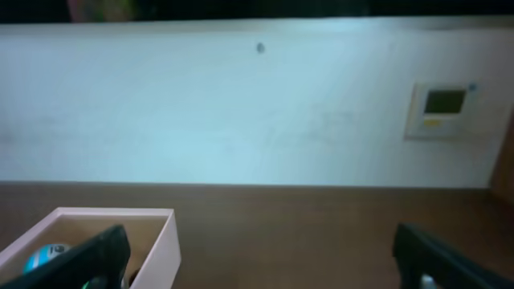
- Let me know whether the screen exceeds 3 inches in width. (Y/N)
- N
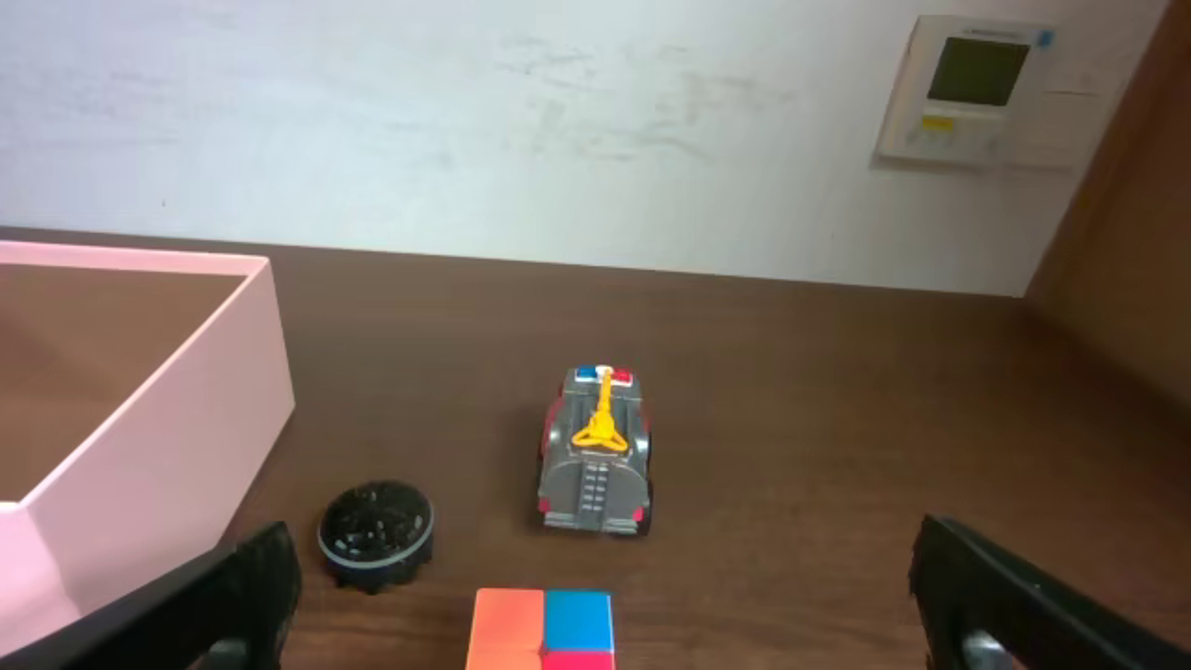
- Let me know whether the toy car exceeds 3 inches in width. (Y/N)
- N
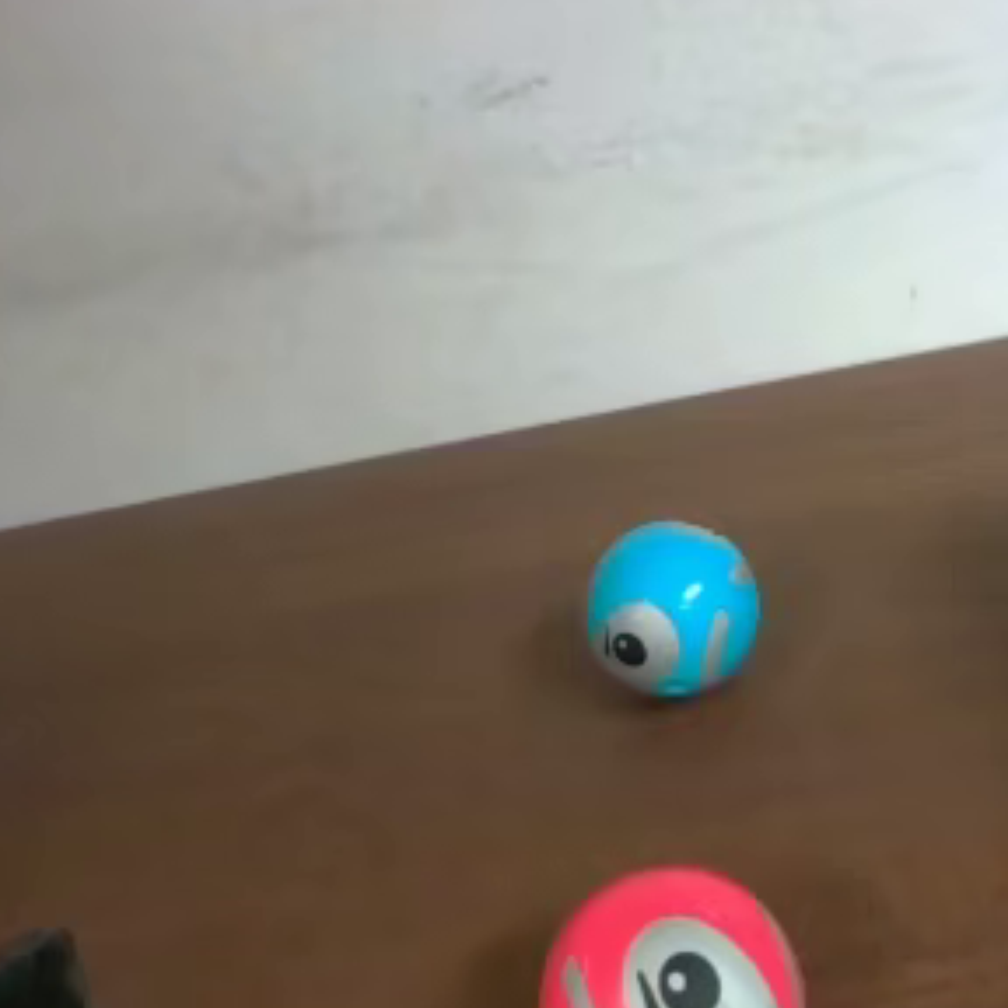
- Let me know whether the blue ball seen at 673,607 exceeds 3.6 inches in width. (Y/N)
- N
